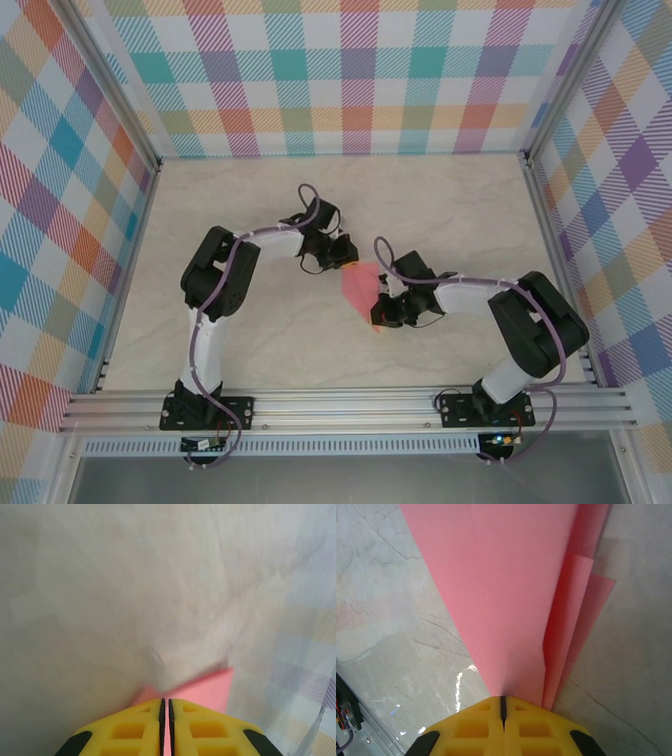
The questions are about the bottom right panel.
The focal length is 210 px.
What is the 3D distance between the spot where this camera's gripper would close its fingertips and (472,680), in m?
0.022

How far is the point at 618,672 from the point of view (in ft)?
0.193

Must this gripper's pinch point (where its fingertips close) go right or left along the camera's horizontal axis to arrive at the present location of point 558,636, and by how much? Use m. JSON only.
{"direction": "right", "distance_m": 0.017}

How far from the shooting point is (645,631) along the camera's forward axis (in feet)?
0.168

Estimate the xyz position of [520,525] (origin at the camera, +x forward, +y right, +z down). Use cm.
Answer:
(6.0, 0.6, -3.1)

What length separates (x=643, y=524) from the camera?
45 millimetres

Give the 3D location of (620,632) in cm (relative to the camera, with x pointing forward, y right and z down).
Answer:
(5.5, 3.2, 0.0)

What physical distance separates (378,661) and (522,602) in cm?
17.6

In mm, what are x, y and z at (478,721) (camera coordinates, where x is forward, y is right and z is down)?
(70, -8, 31)

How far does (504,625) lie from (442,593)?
3.8 cm

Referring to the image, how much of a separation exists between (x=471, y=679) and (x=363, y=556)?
115mm

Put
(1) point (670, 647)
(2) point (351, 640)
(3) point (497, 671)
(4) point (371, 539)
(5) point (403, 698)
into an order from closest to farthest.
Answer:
(1) point (670, 647)
(3) point (497, 671)
(4) point (371, 539)
(5) point (403, 698)
(2) point (351, 640)

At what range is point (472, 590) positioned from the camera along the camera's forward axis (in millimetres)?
82

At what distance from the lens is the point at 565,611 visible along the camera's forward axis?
0.062 metres

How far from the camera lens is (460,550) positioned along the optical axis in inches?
3.13

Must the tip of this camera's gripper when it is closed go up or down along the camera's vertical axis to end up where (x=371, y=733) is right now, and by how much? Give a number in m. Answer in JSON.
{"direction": "down", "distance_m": 0.126}

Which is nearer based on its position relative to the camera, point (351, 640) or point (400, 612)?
point (400, 612)

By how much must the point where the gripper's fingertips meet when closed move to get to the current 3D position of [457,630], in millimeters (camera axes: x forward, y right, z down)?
(7, -23, -35)

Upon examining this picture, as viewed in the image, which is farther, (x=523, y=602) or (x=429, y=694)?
(x=429, y=694)

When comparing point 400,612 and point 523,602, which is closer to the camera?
point 523,602

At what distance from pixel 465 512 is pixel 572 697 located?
0.246 feet

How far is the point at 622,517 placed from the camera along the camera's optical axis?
4.7cm

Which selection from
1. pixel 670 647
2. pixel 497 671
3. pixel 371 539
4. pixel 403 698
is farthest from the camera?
pixel 403 698

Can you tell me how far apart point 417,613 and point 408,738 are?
0.156 meters

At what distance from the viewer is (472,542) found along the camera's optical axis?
0.074m

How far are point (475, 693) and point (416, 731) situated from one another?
4.59 inches

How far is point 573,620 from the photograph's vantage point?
2.41 inches
